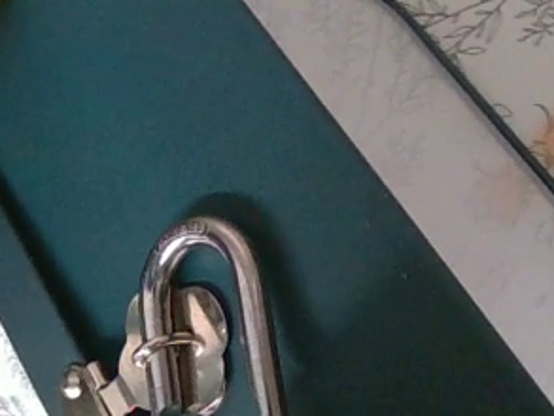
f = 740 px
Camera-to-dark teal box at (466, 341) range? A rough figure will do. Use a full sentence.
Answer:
The dark teal box at (466, 341) appears at a camera distance of 0.09 m.
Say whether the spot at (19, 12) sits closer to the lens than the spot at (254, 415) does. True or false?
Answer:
false
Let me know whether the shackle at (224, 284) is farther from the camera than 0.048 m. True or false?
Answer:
true
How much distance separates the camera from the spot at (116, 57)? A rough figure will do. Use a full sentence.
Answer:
From the look of it, the spot at (116, 57) is 0.12 m from the camera.
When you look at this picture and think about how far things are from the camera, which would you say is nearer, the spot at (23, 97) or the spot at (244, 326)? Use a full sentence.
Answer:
When the spot at (23, 97) and the spot at (244, 326) are compared by distance to the camera, the closer is the spot at (244, 326).
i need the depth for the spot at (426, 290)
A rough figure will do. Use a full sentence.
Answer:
The camera depth at the spot at (426, 290) is 0.10 m.
